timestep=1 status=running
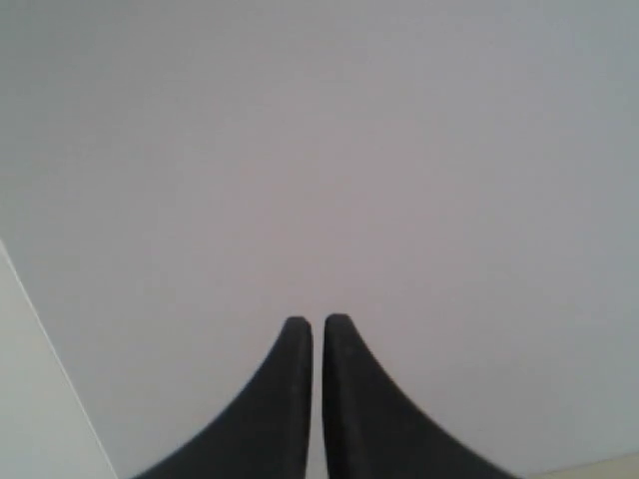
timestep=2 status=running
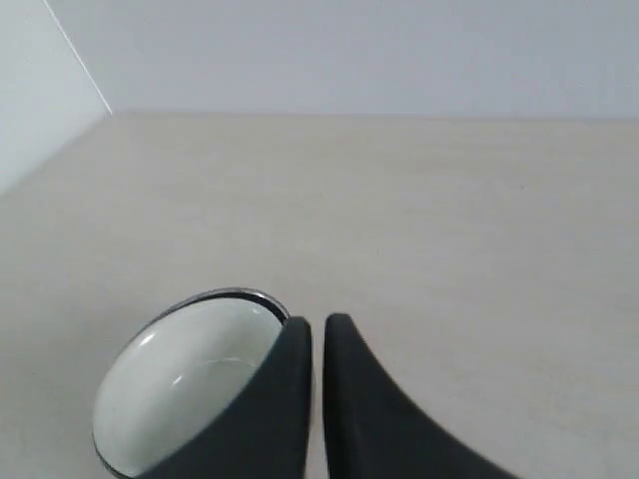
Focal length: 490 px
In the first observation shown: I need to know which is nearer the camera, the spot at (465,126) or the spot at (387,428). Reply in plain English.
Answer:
I'd say the spot at (387,428).
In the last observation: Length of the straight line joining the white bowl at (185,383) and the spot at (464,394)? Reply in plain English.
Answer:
That's roughly 19.9 cm.
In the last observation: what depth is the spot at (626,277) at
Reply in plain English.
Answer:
Roughly 38.4 cm from the viewpoint.
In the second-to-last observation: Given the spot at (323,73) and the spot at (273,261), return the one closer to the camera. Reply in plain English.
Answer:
Should be the spot at (323,73).
